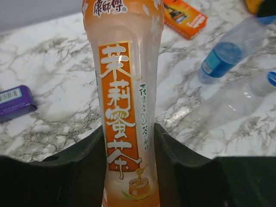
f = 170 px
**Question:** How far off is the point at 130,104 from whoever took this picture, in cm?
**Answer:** Close to 10 centimetres.

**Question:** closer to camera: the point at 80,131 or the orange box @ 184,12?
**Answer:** The point at 80,131 is nearer the lens.

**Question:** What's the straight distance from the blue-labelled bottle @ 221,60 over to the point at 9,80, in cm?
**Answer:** That's roughly 49 centimetres.

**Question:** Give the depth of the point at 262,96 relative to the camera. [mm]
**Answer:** I'd estimate 245 millimetres.

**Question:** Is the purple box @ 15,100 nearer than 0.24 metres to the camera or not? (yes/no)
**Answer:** No.

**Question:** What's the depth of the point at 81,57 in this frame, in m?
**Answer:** 0.44 metres, roughly.

